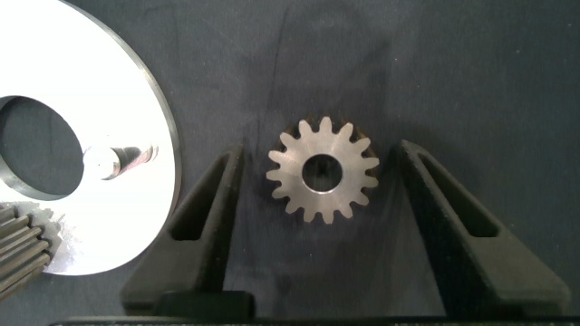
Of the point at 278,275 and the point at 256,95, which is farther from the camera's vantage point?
the point at 278,275

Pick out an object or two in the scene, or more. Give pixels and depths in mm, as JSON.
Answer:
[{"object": "mounted gear", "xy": [18, 258], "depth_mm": 135}, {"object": "disc", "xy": [91, 54], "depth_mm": 120}]

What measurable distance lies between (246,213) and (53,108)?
9.8 cm

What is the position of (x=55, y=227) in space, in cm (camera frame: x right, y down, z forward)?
(-12.1, 3.3, 14.8)

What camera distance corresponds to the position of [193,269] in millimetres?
69

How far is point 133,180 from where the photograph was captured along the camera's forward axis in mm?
137

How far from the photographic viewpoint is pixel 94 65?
0.122 meters

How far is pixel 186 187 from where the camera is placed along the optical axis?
0.142 meters

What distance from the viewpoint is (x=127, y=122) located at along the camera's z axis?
12.8 cm

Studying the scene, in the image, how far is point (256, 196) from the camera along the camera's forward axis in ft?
0.460

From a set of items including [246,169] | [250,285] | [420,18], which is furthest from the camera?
[250,285]

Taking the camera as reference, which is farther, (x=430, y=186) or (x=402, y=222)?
(x=402, y=222)

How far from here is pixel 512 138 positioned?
0.122 m

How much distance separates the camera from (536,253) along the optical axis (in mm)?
137

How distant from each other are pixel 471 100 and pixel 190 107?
0.119 meters

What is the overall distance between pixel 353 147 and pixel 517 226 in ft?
0.307

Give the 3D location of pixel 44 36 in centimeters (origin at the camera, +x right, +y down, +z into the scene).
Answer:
(-10.2, -5.2, 11.9)

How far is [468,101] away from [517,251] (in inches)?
2.69
